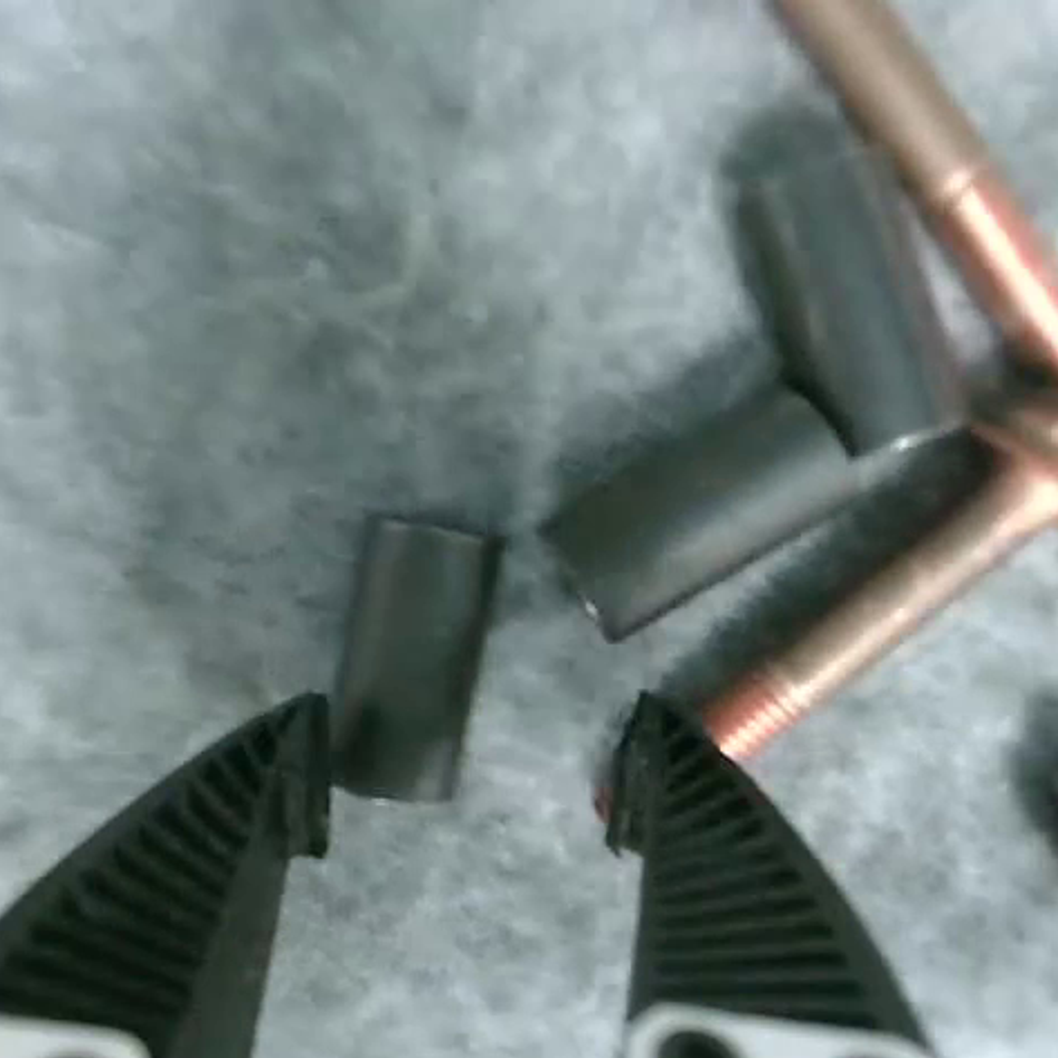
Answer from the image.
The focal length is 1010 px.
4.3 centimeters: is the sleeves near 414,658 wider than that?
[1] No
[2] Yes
[1]
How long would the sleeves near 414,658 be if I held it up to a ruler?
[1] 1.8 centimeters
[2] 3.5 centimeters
[2]
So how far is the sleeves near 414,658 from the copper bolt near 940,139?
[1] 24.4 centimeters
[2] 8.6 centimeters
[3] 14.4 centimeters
[2]
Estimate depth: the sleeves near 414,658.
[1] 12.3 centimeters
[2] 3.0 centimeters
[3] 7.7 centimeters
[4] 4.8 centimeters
[1]
